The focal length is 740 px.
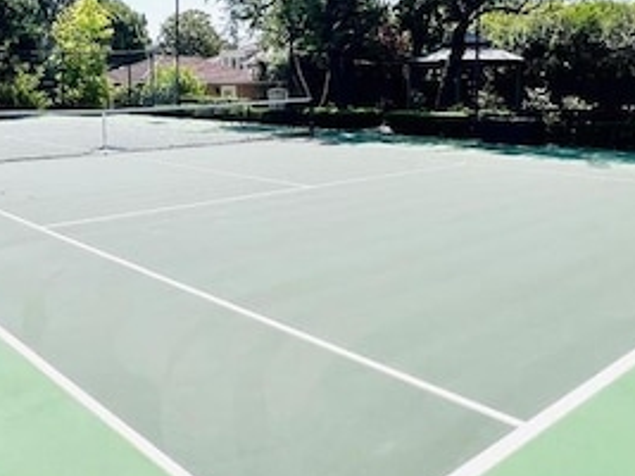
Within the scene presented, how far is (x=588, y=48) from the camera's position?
23.9 meters

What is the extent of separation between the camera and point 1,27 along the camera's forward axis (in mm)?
32732

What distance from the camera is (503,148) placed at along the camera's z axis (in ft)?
65.3

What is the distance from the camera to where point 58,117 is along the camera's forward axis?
33440 millimetres

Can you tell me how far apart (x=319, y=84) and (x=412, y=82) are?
494 cm

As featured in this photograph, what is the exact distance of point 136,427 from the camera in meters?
3.94

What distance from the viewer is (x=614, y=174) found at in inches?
571

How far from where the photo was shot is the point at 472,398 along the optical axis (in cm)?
442

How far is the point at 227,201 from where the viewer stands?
10969mm

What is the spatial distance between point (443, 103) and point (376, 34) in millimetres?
6035

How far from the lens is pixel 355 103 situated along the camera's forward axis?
3204 cm

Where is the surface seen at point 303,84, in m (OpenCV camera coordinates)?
(-0.66, -6.87, 32.07)

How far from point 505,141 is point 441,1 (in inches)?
270

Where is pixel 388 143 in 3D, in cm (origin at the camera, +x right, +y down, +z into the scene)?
(205, -281, 2145)

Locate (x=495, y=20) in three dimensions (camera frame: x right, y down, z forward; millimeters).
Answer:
(7217, -8893, 29394)
